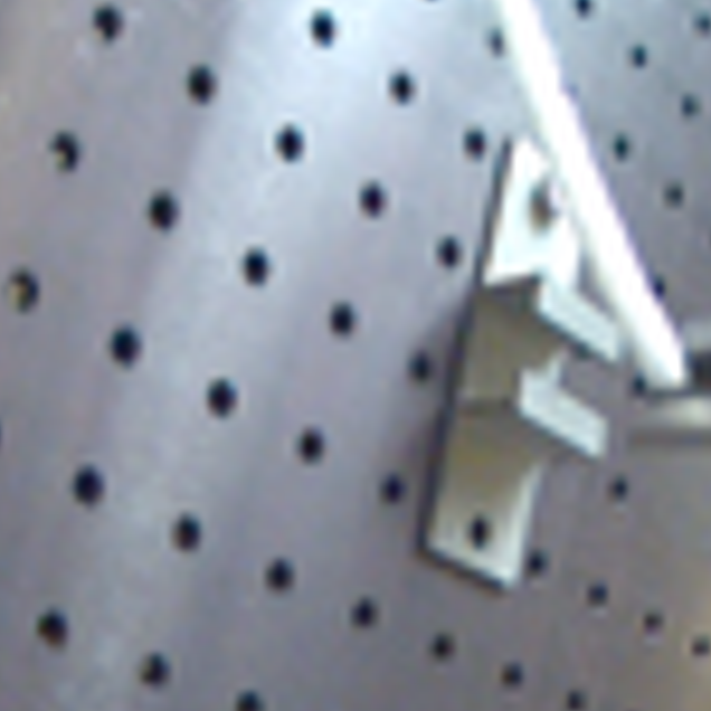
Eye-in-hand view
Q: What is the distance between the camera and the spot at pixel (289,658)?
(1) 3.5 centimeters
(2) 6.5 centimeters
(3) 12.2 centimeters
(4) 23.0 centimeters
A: 4
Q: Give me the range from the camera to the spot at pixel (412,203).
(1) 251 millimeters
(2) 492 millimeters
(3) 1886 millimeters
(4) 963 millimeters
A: 1
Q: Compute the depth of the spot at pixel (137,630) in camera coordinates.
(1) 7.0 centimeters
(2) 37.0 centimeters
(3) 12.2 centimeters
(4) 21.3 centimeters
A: 4
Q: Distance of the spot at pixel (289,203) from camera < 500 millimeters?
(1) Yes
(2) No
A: 1
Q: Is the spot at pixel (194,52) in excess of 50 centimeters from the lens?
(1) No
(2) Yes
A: 1
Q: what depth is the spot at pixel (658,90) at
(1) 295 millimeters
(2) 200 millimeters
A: 1
